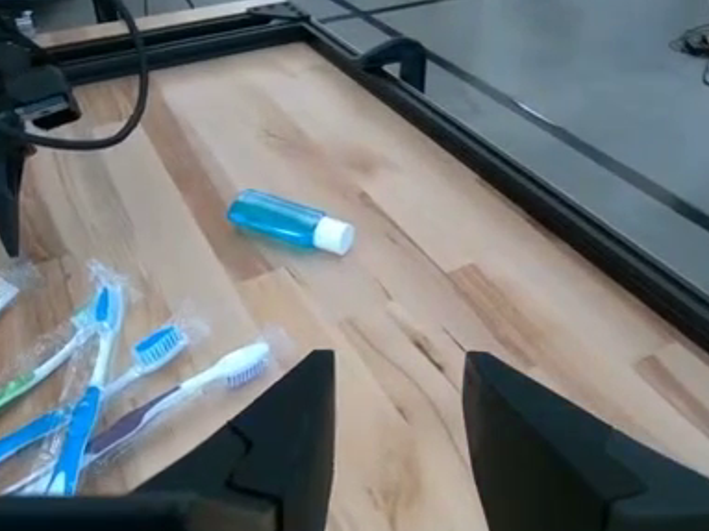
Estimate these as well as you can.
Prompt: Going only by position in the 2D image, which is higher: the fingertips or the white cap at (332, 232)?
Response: the white cap at (332, 232)

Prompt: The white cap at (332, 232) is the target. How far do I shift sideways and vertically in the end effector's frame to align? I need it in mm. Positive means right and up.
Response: [-18, -63]

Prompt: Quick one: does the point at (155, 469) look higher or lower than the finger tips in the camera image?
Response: lower

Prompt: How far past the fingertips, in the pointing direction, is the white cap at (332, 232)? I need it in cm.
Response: 30.0

